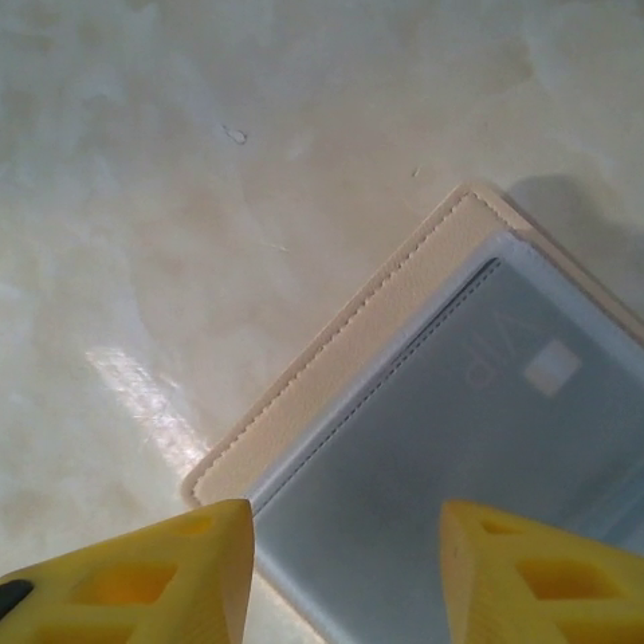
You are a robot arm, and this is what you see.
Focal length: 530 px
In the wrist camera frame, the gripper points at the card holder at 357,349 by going up.
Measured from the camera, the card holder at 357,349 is 13cm away.
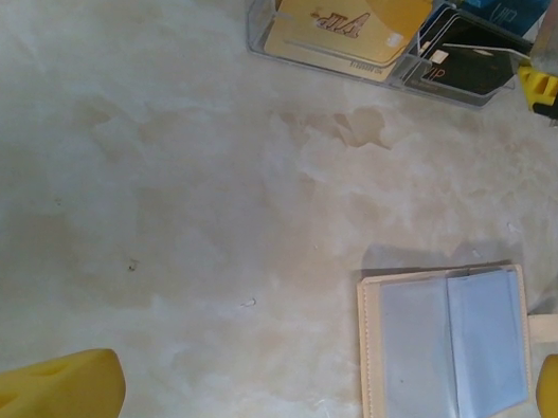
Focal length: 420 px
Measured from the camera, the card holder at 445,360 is 26cm away.
